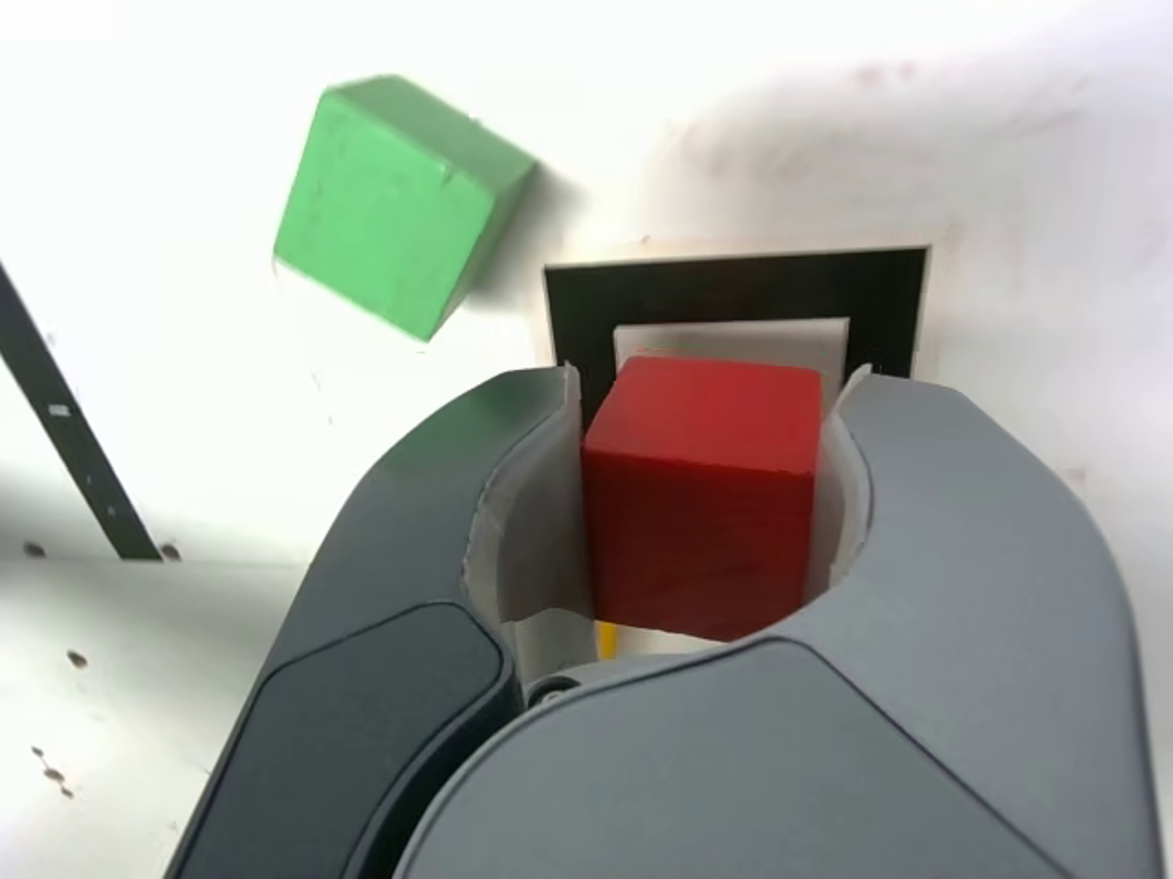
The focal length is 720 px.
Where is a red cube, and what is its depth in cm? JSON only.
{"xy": [702, 493], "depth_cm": 11.6}
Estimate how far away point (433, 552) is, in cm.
8.3
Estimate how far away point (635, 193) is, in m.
0.179
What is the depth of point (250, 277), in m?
0.209
